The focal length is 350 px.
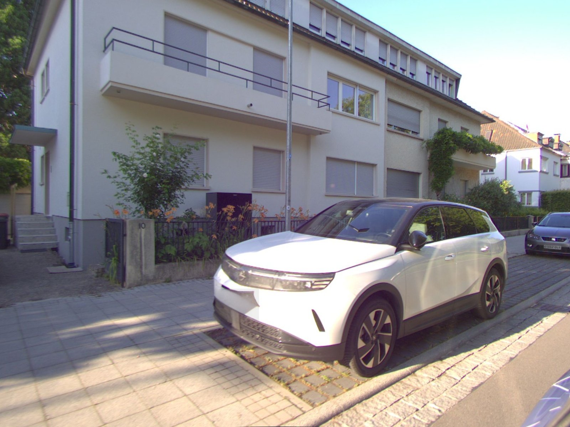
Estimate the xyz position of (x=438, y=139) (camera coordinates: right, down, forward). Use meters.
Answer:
(7.63, -3.54, 17.64)

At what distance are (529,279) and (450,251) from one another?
4.79 meters

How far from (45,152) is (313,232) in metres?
12.7

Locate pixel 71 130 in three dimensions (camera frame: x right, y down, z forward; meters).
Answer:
(-5.39, -2.01, 8.83)

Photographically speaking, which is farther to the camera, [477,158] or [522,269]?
[477,158]

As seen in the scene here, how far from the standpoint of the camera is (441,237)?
418 centimetres

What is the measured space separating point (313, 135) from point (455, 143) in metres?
8.91

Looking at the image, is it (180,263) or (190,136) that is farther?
(190,136)

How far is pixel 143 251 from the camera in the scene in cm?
619

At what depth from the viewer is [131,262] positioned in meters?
6.08

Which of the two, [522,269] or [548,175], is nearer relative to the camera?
[522,269]

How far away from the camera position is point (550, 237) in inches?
443

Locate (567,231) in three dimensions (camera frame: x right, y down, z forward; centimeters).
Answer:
(867, 52, 1098)

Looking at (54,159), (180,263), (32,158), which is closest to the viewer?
(180,263)

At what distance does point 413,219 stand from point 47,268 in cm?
748

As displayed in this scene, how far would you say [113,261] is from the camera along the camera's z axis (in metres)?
6.15

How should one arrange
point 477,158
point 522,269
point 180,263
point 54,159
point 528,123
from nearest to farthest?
point 180,263 → point 522,269 → point 54,159 → point 477,158 → point 528,123

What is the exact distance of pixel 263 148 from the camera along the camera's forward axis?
1158cm

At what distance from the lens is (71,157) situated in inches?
325

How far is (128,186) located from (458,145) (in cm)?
1568

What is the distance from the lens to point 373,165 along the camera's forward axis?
50.2ft

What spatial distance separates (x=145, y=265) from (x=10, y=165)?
48.6 feet

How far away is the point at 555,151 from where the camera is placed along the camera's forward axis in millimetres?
34571
